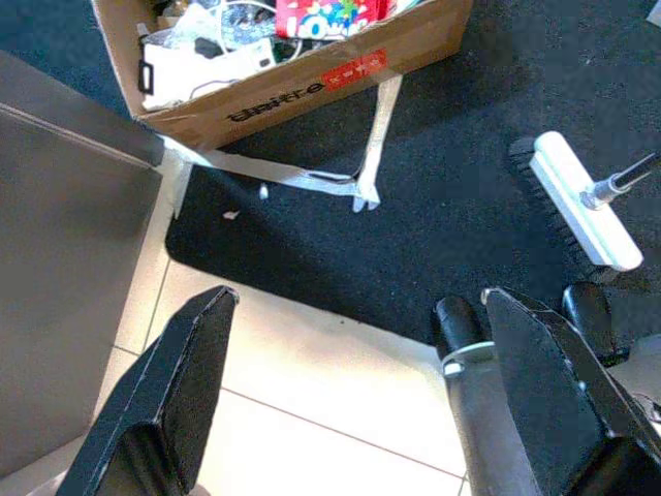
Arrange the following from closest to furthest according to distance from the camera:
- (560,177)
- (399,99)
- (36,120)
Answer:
(36,120) < (560,177) < (399,99)

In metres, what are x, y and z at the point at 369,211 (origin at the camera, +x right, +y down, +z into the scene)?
(0.057, -0.052, 0.665)

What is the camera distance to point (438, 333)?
2.000ft

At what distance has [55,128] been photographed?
1.644 ft

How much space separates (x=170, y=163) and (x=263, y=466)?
21.12 inches

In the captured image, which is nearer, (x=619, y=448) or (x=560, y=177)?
(x=619, y=448)

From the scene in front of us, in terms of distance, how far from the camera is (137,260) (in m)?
0.75

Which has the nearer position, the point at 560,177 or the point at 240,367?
the point at 560,177

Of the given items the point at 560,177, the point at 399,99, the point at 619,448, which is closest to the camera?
the point at 619,448

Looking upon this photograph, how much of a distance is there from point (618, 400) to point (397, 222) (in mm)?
594

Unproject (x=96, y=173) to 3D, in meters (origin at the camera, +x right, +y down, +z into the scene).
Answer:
(-0.330, -0.099, 0.584)

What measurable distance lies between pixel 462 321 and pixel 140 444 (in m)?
0.57

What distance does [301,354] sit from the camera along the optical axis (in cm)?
68.5

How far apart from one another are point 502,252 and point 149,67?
1.875ft

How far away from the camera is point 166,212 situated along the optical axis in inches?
29.03

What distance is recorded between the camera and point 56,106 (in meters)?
0.49

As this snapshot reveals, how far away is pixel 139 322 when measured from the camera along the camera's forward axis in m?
0.75

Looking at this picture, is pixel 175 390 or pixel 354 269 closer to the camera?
pixel 175 390

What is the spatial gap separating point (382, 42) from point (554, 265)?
0.39 metres

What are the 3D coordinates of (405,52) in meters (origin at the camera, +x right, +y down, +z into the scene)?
(0.101, -0.269, 0.588)

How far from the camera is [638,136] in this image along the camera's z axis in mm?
599

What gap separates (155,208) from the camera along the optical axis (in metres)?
0.74

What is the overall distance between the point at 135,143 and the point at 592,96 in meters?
0.69
